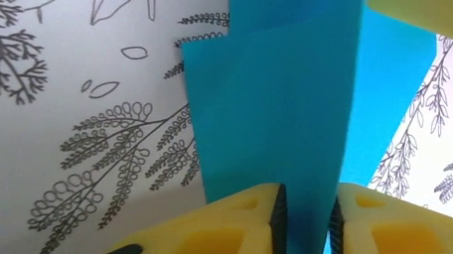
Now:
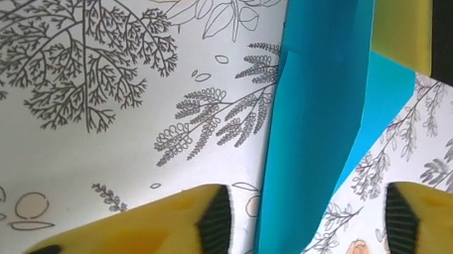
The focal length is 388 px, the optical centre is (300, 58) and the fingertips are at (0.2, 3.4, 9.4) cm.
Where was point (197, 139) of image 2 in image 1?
[112, 191]
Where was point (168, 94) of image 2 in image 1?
[40, 133]
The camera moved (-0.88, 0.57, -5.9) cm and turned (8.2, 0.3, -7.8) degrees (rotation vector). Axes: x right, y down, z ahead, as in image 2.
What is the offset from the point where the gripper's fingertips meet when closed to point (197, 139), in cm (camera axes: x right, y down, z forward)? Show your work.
Same point in image 1: (112, 191)
Lens distortion: small
With the camera's turn undone = (112, 191) rotated by (-8.2, -0.3, 7.8) degrees = (77, 228)
Disparity in x = 77 - 197 = -120 px
Pixels from centre = 77 - 300 = -223 px
Depth = (focal length * move right - pixels from centre * move ahead) / disparity = (388 * (-0.88) - (-223) * (-5.9)) / (-120) = (-341.44 - 1315.7) / (-120) = -1657.14 / (-120) = 13.8 cm
Right of the camera = (x - centre x) * depth / focal length = (197 - 300) * 13.8 / 388 = -3.7 cm
Down from the camera = (y - centre y) * depth / focal length = (139 - 58) * 13.8 / 388 = 2.9 cm
From the fingertips = (right, down, depth) - fingertips = (-3.7, 2.9, 13.8) - (0.2, 3.4, 9.4) = (-3.9, -0.5, 4.4) cm
Between the fingers? no
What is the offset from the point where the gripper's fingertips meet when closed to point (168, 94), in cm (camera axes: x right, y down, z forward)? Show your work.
Same point in image 1: (40, 133)
Lens distortion: small
With the camera's turn undone = (40, 133) rotated by (-8.2, -0.3, 7.8) degrees = (17, 155)
Disparity in x = 17 - 168 = -151 px
Pixels from centre = 17 - 300 = -283 px
Depth = (focal length * move right - pixels from centre * move ahead) / disparity = (388 * (-0.88) - (-283) * (-5.9)) / (-151) = (-341.44 - 1669.7) / (-151) = -2011.14 / (-151) = 13.3 cm
Right of the camera = (x - centre x) * depth / focal length = (168 - 300) * 13.3 / 388 = -4.5 cm
Down from the camera = (y - centre y) * depth / focal length = (94 - 58) * 13.3 / 388 = 1.2 cm
From the fingertips = (right, down, depth) - fingertips = (-4.5, 1.2, 13.3) - (0.2, 3.4, 9.4) = (-4.7, -2.2, 3.9) cm
Between the fingers? no
